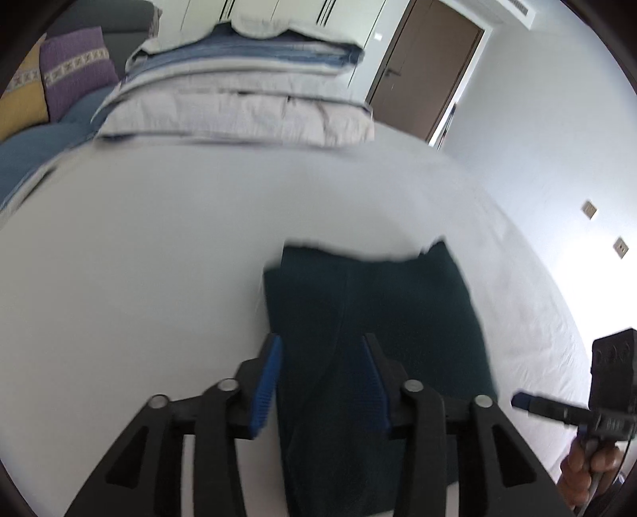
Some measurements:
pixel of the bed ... (x=159, y=246)
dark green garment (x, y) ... (x=382, y=318)
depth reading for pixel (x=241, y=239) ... 27.9 centimeters
